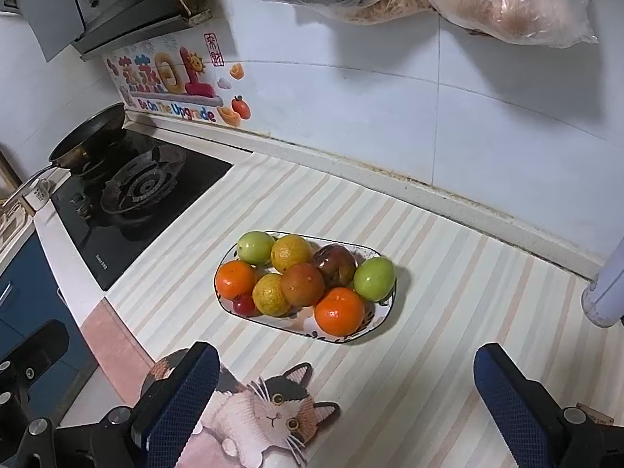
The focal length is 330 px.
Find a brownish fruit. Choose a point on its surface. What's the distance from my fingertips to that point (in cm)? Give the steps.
Where the fingertips would meet: pixel (348, 345), depth ≈ 12.9 cm
Brownish fruit: pixel (301, 285), depth ≈ 39.6 cm
Forward = object depth − fingertip depth = 39.6 − 12.9 = 26.7 cm
Right of the fingertips ≈ -5.5 cm
Down from the fingertips ≈ 0.1 cm
Total distance = √(forward² + right² + down²) = √(26.7² + (-5.5)² + 0.1²) = 27.3 cm
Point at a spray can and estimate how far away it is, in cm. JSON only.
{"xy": [607, 299], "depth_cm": 35.6}
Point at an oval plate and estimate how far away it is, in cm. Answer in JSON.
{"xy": [298, 320], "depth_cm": 45.3}
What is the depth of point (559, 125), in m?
0.324
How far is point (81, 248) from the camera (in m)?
0.622
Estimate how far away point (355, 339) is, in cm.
43.9
